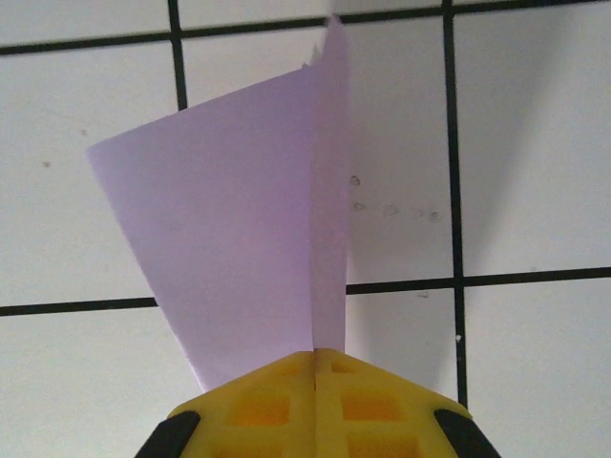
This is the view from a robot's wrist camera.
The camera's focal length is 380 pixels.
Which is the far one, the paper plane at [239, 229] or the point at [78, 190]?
point at [78, 190]
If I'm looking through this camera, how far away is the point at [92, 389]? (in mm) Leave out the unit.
153
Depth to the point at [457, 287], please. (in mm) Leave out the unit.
144
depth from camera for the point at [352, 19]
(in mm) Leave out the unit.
136
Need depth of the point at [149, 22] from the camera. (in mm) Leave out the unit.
138
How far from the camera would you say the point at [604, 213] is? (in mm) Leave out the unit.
140
